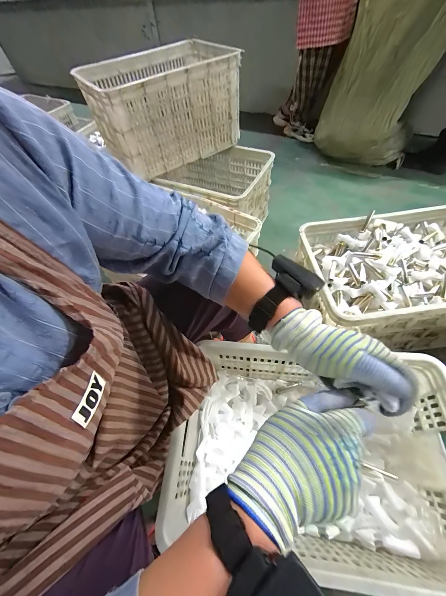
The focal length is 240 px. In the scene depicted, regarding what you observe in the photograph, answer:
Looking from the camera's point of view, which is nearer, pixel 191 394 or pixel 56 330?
pixel 56 330

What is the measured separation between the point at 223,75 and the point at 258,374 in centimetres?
99.7

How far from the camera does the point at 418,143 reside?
1.47 meters

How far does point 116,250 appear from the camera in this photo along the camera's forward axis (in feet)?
0.97

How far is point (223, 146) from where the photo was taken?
40.44 inches

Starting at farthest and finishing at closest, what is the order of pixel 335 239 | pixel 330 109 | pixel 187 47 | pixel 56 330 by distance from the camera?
pixel 330 109
pixel 187 47
pixel 335 239
pixel 56 330

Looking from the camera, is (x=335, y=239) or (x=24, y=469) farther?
(x=335, y=239)

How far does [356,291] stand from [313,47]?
4.280ft

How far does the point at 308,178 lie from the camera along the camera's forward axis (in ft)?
4.31

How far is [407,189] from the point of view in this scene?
4.064 ft

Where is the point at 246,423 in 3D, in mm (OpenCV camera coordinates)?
(61, 319, 619)

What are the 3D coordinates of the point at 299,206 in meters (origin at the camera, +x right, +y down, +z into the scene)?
(0.380, -0.456, 1.212)

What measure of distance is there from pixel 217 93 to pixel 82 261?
0.96 meters

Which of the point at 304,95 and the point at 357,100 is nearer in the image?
the point at 357,100

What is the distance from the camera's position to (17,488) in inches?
7.63

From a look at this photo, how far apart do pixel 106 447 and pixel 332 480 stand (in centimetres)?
27.0

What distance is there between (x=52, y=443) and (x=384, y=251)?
31.47 inches

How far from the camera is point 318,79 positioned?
127.7cm

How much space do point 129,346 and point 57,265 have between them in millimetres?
201

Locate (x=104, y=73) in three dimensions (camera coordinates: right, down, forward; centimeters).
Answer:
(-42.1, -79.5, 86.3)

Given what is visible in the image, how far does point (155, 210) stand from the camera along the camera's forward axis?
288mm

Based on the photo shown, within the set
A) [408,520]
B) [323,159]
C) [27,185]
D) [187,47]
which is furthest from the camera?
[323,159]

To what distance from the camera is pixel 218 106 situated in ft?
3.05
